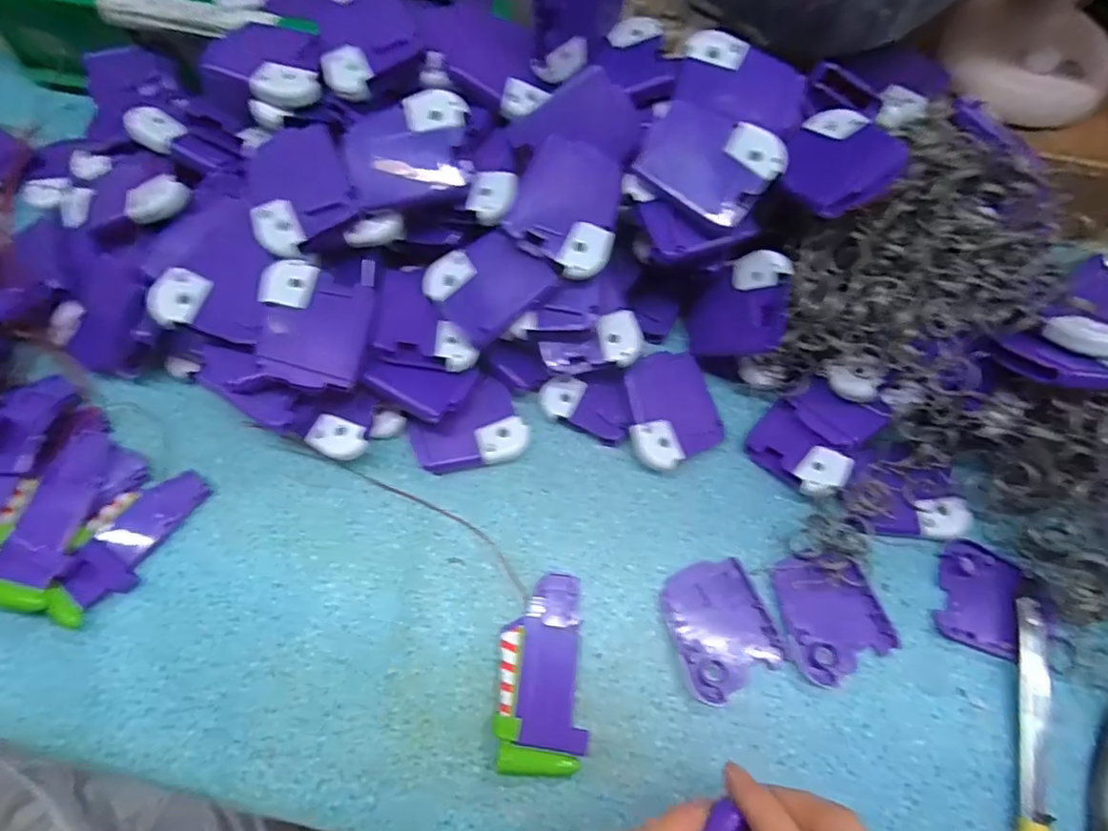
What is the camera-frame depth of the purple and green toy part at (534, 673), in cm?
28.6
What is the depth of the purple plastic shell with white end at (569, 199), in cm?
29.5
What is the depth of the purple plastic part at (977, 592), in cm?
30.4
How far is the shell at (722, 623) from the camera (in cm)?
29.9
